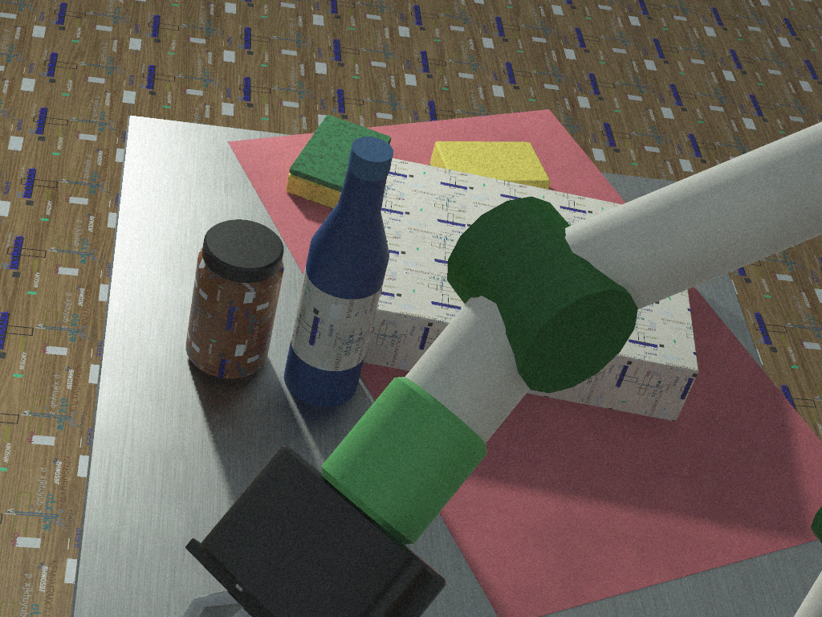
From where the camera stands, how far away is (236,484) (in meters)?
1.090

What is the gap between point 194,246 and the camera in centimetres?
128.2

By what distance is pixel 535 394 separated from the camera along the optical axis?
1.226 meters

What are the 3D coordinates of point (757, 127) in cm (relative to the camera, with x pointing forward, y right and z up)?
(340.2, 79.9, 41.8)

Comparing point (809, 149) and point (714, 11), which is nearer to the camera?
point (809, 149)

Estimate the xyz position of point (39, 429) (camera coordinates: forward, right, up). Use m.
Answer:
(2.291, -0.577, -0.188)

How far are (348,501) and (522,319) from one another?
112mm

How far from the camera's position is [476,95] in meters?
3.263

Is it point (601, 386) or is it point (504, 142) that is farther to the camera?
point (504, 142)

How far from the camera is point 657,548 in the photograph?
112.7 cm

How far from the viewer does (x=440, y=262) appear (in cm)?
123.6

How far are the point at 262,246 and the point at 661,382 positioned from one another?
13.72 inches

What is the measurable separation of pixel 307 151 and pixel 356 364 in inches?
11.63

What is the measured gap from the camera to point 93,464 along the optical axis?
107.7cm

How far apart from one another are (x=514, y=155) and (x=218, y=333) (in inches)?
16.46

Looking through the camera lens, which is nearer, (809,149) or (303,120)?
(809,149)

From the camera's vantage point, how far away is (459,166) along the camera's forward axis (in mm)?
1391

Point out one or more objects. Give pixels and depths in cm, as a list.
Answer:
- bottle [342,283]: 108.4 cm
- jar [234,299]: 110.7 cm
